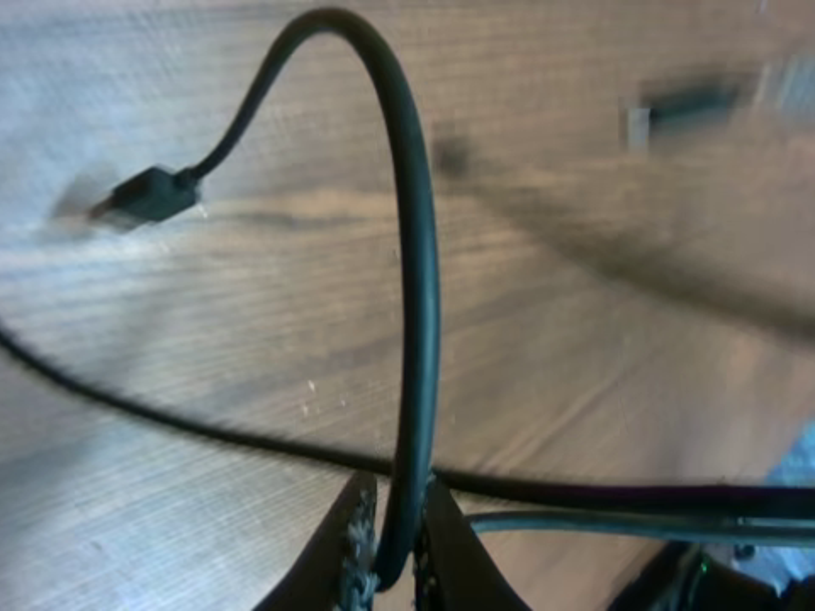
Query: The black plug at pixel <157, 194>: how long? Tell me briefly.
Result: Roughly 3.5 cm.
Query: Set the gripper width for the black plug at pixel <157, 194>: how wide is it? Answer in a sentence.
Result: I'd put it at 1.8 cm.
